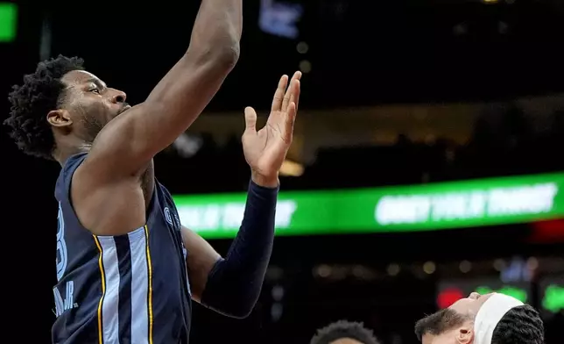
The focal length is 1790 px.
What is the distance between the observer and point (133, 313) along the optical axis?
4.86m

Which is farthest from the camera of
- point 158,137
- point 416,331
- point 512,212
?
point 512,212

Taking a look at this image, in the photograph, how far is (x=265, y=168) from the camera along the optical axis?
5.65 metres

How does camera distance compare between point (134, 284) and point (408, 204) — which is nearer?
point (134, 284)

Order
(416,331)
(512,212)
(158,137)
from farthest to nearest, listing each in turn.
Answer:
1. (512,212)
2. (416,331)
3. (158,137)

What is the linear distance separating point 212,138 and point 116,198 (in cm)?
2197

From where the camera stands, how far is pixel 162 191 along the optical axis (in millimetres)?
5582

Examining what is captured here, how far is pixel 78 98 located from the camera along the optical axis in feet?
18.8

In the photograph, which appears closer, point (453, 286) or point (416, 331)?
point (416, 331)

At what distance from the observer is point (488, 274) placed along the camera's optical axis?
963 inches

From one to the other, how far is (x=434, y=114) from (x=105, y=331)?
2113 centimetres

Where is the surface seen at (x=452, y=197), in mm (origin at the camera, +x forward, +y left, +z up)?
(23891, -2278, -334)

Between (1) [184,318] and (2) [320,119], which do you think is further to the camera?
(2) [320,119]

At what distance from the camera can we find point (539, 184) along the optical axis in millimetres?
22891

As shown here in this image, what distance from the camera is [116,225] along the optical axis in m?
4.89

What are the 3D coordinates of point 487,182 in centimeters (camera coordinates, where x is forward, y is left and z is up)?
(2342, -269, -13)

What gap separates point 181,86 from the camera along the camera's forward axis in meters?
4.81

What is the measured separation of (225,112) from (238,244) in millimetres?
20542

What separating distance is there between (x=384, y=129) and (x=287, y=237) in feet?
7.20

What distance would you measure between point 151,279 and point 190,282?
3.15ft

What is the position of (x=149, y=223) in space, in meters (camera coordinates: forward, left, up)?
(5.11, 0.38, -0.15)

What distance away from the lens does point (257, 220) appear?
575 cm

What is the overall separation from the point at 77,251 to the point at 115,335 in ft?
1.16
